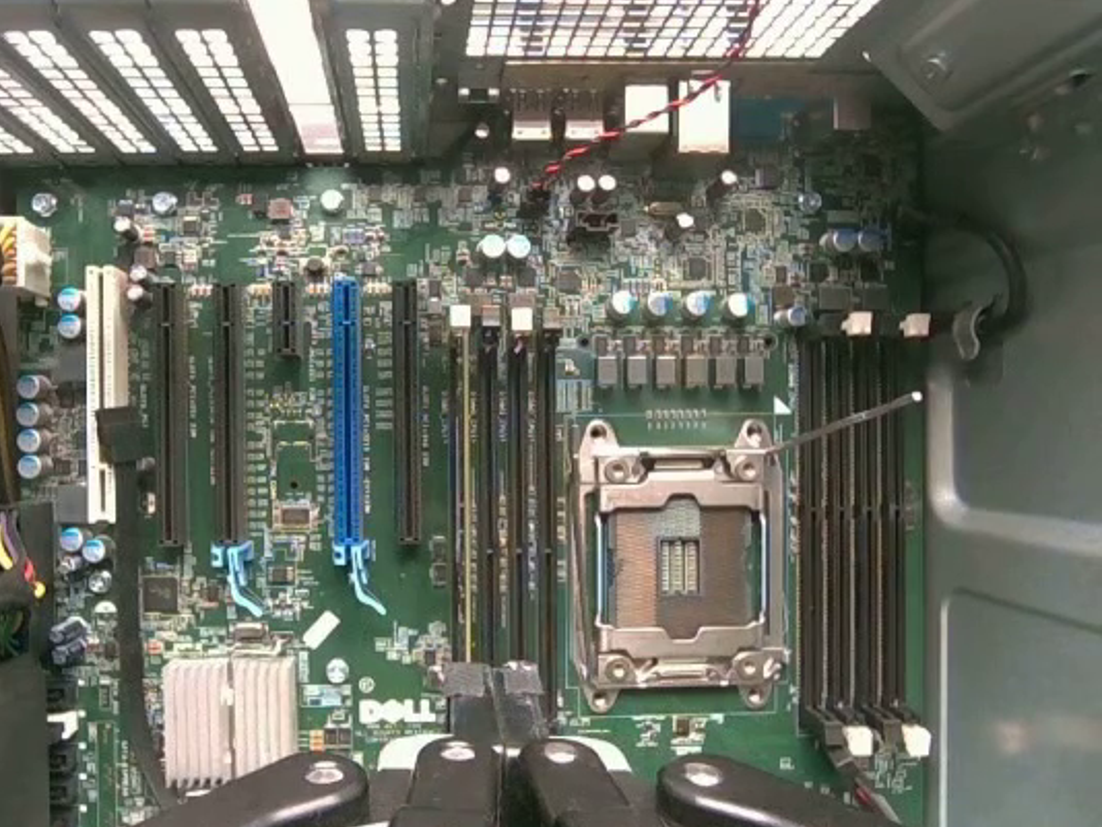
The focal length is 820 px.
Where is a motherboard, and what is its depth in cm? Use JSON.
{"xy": [471, 409], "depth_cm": 28.6}
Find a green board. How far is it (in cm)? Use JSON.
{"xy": [415, 223], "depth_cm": 28.7}
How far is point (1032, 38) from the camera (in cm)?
19.7
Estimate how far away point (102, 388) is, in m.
0.270
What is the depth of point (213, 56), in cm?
20.3
